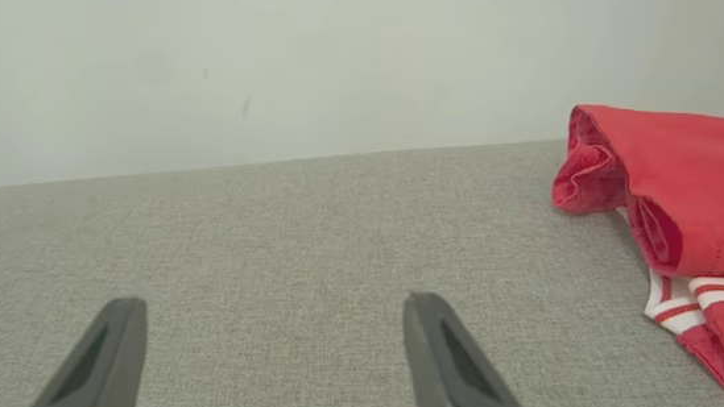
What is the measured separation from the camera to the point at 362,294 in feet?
0.939

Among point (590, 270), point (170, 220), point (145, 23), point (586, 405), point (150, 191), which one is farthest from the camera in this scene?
point (145, 23)

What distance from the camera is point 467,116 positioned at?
0.623 metres

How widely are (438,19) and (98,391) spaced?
551mm

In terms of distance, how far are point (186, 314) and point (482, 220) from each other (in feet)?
0.521

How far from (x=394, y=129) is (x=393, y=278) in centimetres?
34.8

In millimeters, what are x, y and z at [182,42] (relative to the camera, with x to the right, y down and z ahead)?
(-164, -146, 599)

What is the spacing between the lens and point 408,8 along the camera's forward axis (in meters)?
0.588

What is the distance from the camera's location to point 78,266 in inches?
12.86

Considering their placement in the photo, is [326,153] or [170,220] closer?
[170,220]

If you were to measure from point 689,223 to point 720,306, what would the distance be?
3.6 centimetres

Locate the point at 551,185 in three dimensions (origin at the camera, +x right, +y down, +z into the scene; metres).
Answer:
(0.098, -0.009, 0.351)

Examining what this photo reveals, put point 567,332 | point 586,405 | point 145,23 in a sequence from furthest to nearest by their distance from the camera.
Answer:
point 145,23 → point 567,332 → point 586,405

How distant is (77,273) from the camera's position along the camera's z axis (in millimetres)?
321

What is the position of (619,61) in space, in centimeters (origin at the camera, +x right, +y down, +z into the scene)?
(22.2, -12.1, 60.4)

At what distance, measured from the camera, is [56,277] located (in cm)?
32.0

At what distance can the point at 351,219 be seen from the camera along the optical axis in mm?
357

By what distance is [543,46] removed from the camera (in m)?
0.600

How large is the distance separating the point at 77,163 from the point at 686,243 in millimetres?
567

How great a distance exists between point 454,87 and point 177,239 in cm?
34.3

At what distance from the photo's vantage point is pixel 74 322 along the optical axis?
28.1 cm

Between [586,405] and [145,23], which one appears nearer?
[586,405]
